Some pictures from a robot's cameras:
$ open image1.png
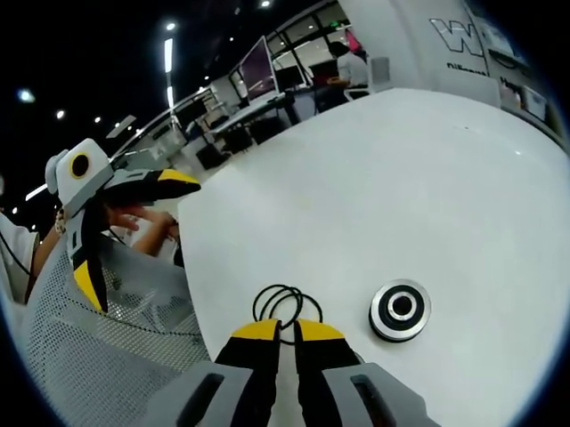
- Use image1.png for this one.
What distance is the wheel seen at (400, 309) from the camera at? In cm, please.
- 9.3 cm
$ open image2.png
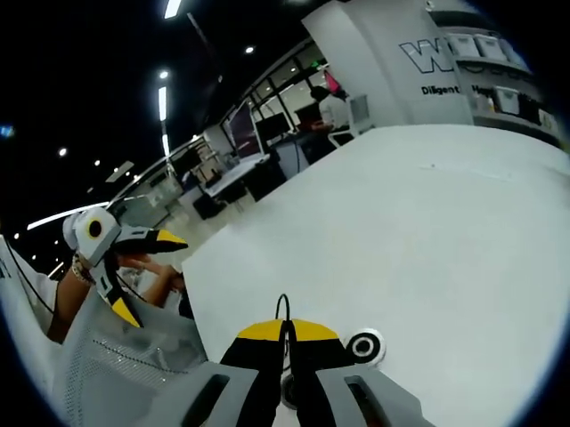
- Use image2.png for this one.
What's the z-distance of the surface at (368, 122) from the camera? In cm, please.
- 167.1 cm
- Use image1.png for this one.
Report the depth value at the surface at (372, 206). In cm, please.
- 19.0 cm
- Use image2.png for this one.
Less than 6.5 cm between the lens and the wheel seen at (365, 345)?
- no
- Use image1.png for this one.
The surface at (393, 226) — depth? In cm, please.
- 16.2 cm
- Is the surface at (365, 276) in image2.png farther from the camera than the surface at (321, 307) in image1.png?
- yes
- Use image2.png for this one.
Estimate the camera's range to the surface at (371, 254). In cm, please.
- 24.2 cm
